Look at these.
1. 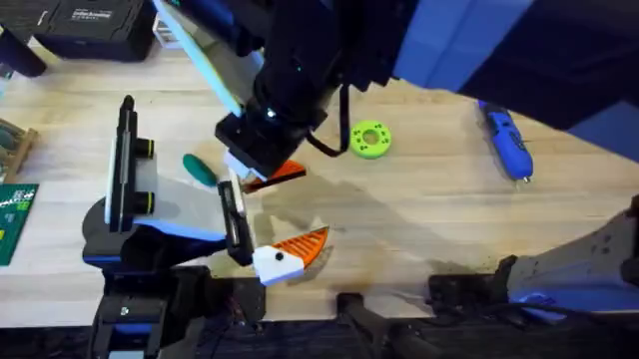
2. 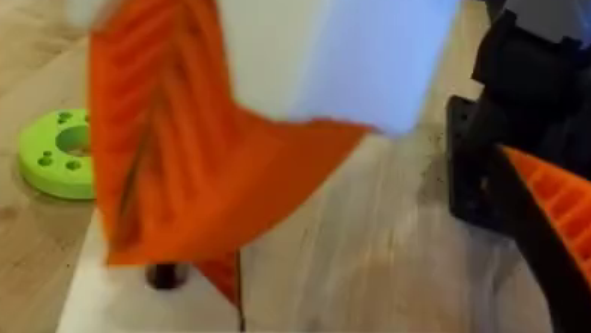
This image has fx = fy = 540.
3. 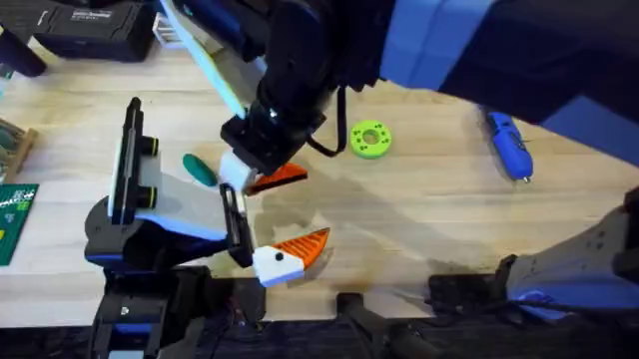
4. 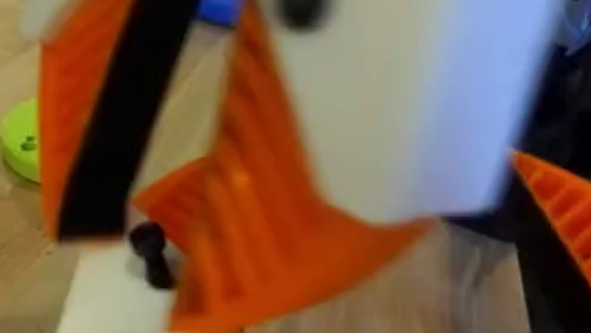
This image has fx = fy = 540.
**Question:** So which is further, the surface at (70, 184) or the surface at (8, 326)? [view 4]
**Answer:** The surface at (8, 326) is more distant.

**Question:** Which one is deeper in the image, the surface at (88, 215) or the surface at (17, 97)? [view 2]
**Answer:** I'd go with the surface at (17, 97).

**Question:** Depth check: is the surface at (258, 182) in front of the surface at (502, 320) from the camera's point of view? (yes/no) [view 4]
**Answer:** yes

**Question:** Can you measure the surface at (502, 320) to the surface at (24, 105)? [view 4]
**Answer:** That's roughly 37.0 centimetres.

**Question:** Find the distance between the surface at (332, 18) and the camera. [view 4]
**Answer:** Roughly 9.8 centimetres.

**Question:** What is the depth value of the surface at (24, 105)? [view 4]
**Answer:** Approximately 38.0 centimetres.

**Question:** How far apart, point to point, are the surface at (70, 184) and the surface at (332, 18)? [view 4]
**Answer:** That's roughly 8.6 centimetres.

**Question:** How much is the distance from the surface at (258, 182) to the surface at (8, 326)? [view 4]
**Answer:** Approximately 22.7 centimetres.

